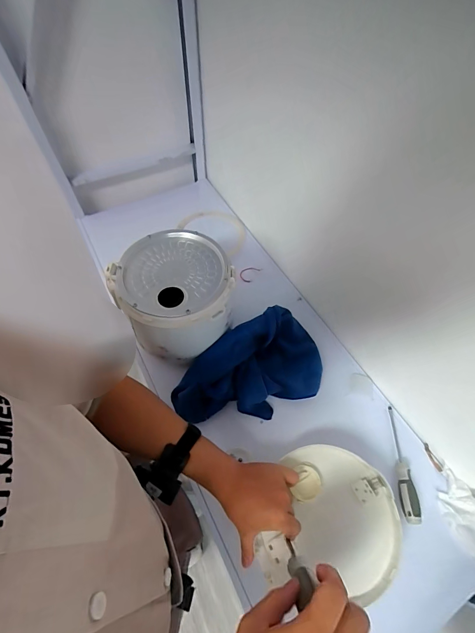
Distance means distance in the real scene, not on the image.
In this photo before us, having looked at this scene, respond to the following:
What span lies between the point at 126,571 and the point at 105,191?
0.94 meters

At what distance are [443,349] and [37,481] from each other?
0.62 m

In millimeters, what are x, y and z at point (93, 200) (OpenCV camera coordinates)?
(-442, -357, 939)

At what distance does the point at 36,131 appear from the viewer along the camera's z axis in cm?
72.5

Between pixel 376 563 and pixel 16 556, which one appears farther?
pixel 376 563

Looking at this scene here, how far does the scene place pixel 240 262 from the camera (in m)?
0.82

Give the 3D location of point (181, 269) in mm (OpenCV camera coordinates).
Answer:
(-97, -82, 532)

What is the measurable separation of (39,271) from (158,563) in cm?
99.9

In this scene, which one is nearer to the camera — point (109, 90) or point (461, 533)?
point (461, 533)

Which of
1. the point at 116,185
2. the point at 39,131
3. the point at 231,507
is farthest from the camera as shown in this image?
the point at 116,185

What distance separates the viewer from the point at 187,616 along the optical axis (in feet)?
3.64

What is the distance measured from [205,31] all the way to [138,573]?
753 millimetres

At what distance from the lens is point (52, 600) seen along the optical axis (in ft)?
0.63

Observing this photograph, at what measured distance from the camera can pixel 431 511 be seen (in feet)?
1.65

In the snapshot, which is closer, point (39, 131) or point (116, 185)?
point (39, 131)

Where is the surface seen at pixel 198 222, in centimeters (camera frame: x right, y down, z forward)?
(-10.8, -26.1, 84.7)

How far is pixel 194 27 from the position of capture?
51.7 centimetres

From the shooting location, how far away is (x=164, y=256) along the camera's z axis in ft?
1.78

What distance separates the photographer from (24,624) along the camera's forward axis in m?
0.17

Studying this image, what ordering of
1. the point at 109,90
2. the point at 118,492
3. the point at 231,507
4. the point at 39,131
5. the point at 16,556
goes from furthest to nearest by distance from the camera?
the point at 39,131
the point at 109,90
the point at 231,507
the point at 118,492
the point at 16,556

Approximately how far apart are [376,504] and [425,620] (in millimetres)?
162

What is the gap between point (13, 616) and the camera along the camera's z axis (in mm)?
170

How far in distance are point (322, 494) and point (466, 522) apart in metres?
0.24
